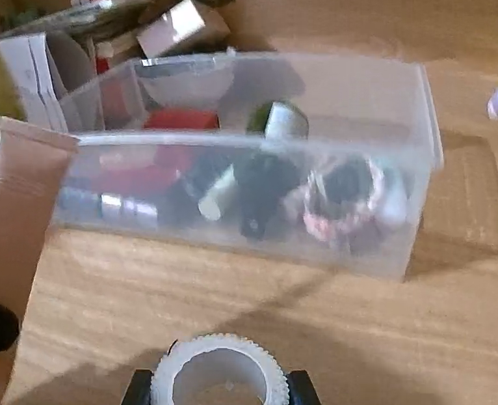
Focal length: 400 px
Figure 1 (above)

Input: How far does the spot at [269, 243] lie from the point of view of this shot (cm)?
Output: Roughly 21.6 centimetres from the viewpoint.
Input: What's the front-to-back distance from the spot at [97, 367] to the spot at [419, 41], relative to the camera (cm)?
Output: Estimated 19.7 centimetres.
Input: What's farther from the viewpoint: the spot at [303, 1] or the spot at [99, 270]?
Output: I'd go with the spot at [303, 1].
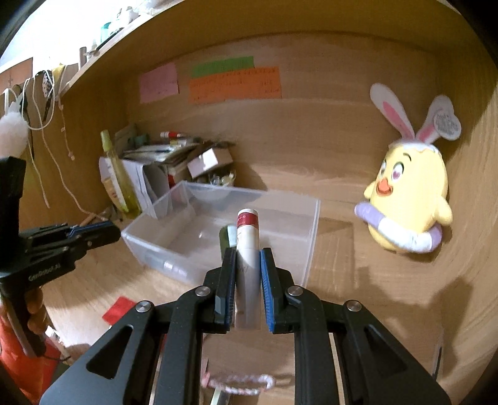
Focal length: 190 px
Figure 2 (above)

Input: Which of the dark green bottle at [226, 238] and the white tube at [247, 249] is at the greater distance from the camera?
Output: The dark green bottle.
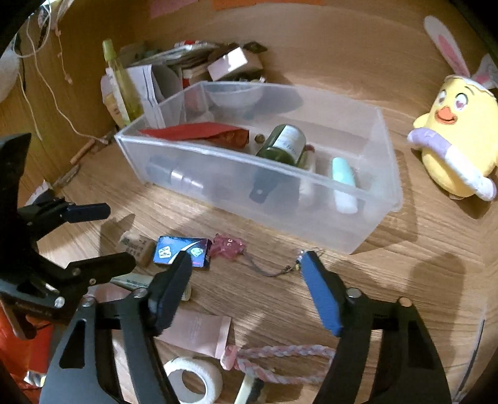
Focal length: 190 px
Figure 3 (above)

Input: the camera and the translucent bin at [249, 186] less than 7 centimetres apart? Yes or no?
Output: No.
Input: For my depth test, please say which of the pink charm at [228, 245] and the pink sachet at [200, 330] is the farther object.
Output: The pink charm, it's more distant.
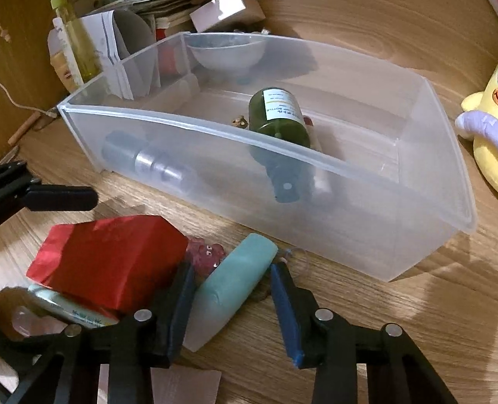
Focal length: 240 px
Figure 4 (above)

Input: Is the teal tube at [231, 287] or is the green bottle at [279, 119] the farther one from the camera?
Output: Farther: the green bottle
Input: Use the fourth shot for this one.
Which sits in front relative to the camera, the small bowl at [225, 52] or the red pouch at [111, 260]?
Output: Should be the red pouch.
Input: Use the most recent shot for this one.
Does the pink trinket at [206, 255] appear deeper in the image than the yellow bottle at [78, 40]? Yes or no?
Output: No.
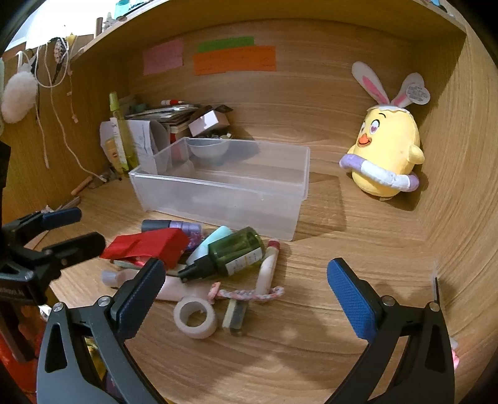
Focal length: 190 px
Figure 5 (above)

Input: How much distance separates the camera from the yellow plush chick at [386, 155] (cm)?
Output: It's 23.7 centimetres away.
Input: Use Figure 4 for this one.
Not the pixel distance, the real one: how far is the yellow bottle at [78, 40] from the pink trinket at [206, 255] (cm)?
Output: About 32.6 centimetres apart.
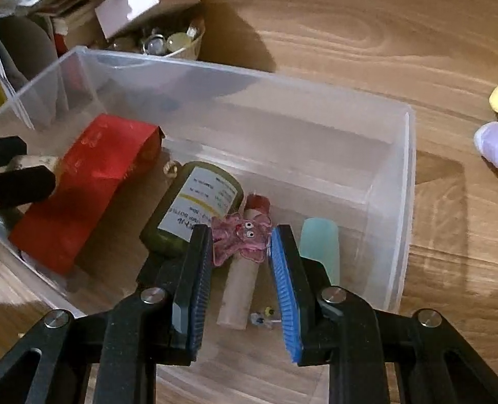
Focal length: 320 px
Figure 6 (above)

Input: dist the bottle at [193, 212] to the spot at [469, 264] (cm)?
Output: Somewhere around 17.8 centimetres.
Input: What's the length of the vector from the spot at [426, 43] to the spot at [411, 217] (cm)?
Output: approx 19.6 centimetres
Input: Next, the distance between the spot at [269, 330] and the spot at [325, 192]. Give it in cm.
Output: 9.9 centimetres
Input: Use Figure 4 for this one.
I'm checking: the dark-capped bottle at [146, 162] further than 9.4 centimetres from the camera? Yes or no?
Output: Yes.
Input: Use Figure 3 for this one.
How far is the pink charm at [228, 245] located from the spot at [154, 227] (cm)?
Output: Best guess: 8.2 centimetres.
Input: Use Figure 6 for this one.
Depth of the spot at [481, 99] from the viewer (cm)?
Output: About 22.8 centimetres from the camera.
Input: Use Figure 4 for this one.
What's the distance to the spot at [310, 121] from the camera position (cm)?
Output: The spot at [310, 121] sits about 18.8 centimetres away.
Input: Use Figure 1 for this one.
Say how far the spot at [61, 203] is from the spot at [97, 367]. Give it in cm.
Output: Approximately 12.9 centimetres.
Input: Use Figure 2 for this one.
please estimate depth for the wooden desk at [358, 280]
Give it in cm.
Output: Maybe 22.4 centimetres.
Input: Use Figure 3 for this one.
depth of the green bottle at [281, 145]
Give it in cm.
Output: 16.7 centimetres from the camera.
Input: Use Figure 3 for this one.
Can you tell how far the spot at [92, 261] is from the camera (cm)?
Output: 9.5 centimetres.
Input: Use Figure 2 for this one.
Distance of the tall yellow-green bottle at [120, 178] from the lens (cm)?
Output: 35.5 centimetres or so.
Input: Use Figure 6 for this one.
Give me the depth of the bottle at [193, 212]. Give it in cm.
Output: Its depth is about 15.5 centimetres.
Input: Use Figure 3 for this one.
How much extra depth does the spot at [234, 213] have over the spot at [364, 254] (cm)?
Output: The gap is 3.9 centimetres.
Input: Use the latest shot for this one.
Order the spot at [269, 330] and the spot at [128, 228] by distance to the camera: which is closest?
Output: It's the spot at [269, 330].
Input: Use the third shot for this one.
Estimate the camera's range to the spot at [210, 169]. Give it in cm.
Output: That's 13.7 centimetres.
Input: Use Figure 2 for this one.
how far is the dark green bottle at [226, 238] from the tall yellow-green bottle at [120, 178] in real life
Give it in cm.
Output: That's roughly 28.7 centimetres.
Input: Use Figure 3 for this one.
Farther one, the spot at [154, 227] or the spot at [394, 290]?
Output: That's the spot at [154, 227].
